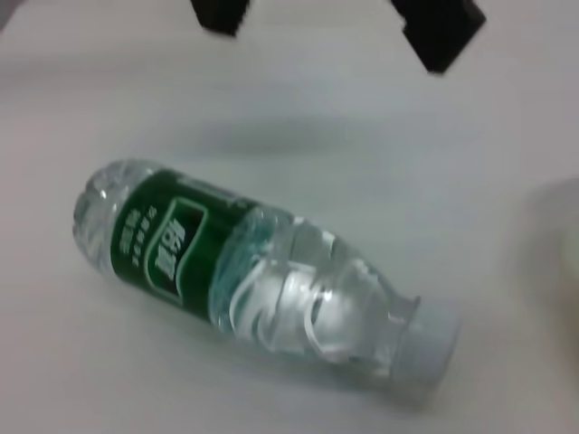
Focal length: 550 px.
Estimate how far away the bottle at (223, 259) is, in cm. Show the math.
True size ~ 18.0 cm
Opposite edges: (77, 200), (451, 352)
Size in pixels = sqrt((451 - 77)**2 + (352 - 200)**2) = 404 px
Depth = focal length * true size / size in pixels = 550 * 18.0 / 404 = 24.5 cm
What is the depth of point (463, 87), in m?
0.448
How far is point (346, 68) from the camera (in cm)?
47.0
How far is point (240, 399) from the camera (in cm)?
23.4
